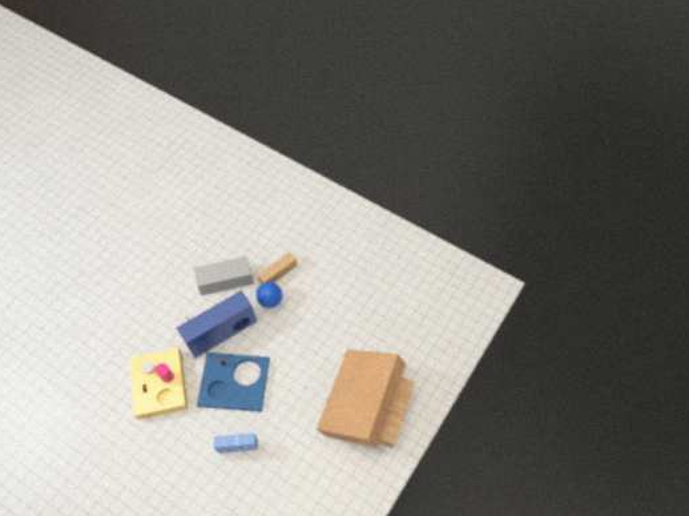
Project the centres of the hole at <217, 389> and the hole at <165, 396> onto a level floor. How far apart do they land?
Approximately 3 inches

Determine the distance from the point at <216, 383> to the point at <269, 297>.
Approximately 6 inches

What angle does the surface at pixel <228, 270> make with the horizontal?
Approximately 1°

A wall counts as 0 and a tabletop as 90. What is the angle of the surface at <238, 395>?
Approximately 90°

